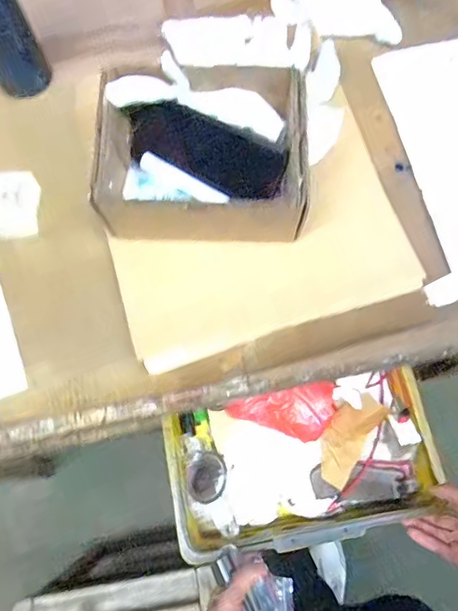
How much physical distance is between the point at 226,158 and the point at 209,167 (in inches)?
0.83

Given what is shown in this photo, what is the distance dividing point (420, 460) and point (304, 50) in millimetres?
530

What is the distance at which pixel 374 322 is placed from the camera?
0.529m

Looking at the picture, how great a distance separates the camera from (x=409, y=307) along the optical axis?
1.719 feet

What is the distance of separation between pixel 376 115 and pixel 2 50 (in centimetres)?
44.4

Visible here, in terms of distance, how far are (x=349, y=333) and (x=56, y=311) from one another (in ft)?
1.067

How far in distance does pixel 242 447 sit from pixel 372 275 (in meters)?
0.308

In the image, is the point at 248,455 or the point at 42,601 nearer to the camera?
the point at 248,455

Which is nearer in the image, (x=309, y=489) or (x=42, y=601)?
(x=309, y=489)

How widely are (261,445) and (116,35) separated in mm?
595

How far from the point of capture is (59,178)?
579 millimetres

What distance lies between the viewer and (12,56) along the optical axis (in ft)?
1.836

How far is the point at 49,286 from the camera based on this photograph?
53.7 centimetres

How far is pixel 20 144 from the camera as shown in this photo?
607 mm

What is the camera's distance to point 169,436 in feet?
2.008

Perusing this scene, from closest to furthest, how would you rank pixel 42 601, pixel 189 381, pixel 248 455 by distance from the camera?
pixel 189 381 < pixel 248 455 < pixel 42 601

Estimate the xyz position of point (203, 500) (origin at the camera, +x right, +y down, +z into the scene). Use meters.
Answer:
(-0.035, 0.268, 0.662)

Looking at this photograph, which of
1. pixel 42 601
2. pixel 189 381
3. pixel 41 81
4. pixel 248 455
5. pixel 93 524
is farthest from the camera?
pixel 93 524

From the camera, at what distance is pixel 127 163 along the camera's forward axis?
519 millimetres

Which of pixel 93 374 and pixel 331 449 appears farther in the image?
pixel 331 449

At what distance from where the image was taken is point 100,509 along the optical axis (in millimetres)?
1343

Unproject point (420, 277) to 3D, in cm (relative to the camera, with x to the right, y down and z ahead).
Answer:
(20.3, -2.9, 51.1)

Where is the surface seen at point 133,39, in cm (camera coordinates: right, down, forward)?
(-12.7, -35.4, 64.1)
